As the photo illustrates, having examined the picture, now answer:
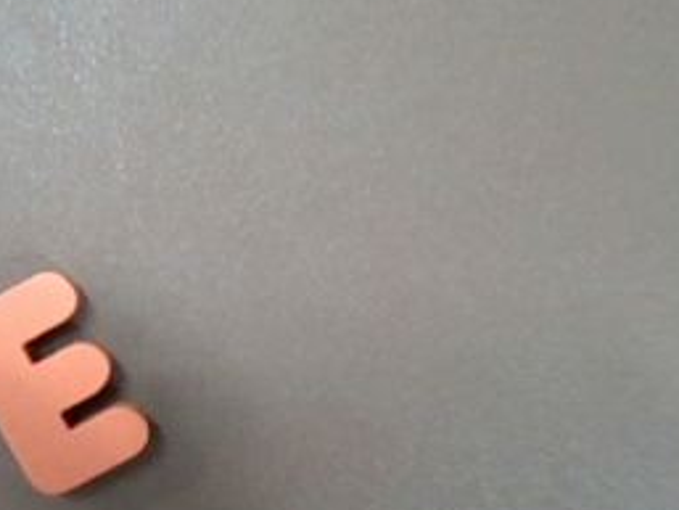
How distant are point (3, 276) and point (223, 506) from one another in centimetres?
5.1

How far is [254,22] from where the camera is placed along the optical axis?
16.2 centimetres

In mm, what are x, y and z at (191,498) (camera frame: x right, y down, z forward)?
(-24, 39, 161)

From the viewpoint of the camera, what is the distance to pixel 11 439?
14.9 centimetres

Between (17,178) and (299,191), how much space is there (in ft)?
0.14

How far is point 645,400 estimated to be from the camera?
6.73 inches

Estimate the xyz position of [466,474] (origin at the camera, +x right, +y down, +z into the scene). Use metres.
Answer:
(0.020, 0.036, 0.167)

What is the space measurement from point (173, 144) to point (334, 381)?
0.04 meters

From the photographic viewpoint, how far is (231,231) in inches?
6.36

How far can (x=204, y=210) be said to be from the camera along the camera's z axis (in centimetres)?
16.1

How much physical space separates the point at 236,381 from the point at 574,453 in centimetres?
5.6

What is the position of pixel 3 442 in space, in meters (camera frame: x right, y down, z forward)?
(-0.054, 0.030, 0.157)

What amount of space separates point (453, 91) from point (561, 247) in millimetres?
30

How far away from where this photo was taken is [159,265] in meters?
0.16

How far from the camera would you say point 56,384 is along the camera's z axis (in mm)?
151

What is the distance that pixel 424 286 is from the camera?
166 mm

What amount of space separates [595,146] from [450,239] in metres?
0.03

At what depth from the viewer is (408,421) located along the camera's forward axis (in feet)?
0.54
